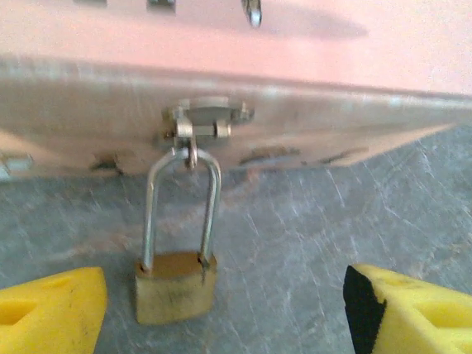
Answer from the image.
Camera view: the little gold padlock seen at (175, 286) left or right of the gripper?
left
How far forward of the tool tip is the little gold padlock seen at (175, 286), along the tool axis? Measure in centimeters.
1.5
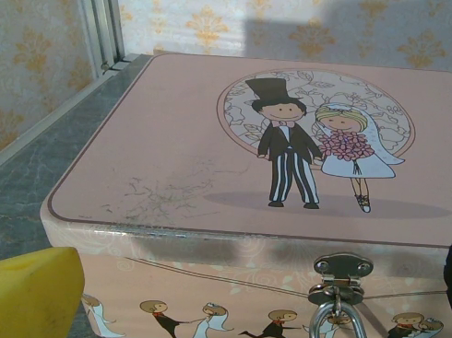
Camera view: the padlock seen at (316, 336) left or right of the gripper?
right
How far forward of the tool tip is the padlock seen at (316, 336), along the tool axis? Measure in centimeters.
2.6
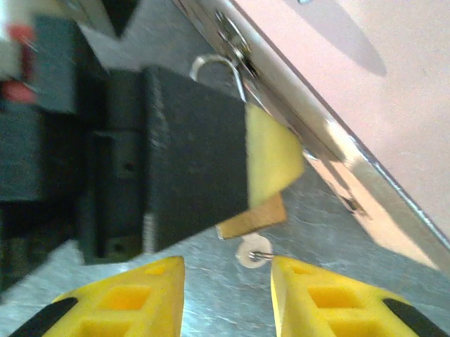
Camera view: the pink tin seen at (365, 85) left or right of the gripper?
right
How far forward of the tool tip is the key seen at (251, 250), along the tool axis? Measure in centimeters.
5.7
